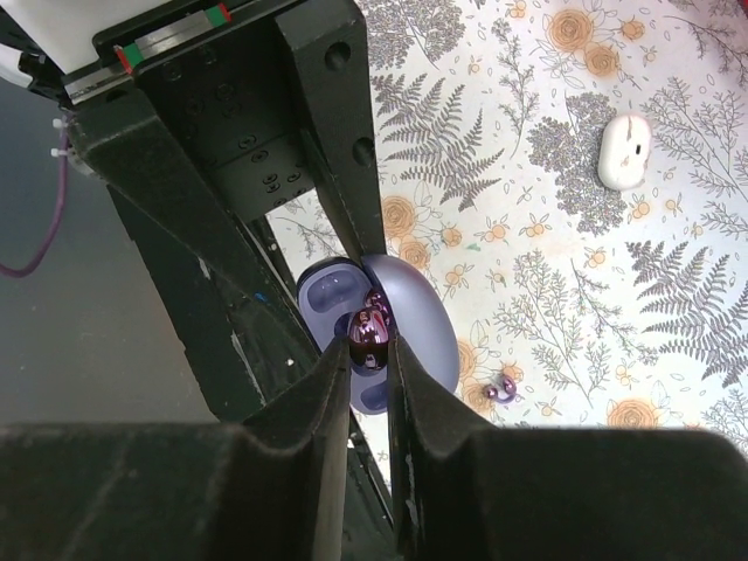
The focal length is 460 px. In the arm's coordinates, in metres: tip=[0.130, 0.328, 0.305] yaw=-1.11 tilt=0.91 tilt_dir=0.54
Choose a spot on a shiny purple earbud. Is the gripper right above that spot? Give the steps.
Shiny purple earbud: pixel (367, 333)
Where the gripper would land: (370, 344)
Offset right in the image ≈ 0.000 m
Offset up in the image ≈ 0.005 m
Image right, in the arm's axes = (cos(yaw), sin(yaw)) = (cos(-1.11), sin(-1.11)) = (0.445, -0.896)
Image up, in the arm's axes = (-sin(yaw), cos(yaw)) = (0.896, 0.445)
Move = offset right · image right + offset up · image up = 0.000 · (0.445, -0.896) + 0.005 · (0.896, 0.445) = (0.004, 0.002) m
Goal = tip + move = (0.130, 0.328) + (0.004, 0.002) = (0.134, 0.330) m
Distance to move = √(0.004² + 0.002²) = 0.004 m
Lined up (within 0.02 m)? 0.004 < 0.02, so yes
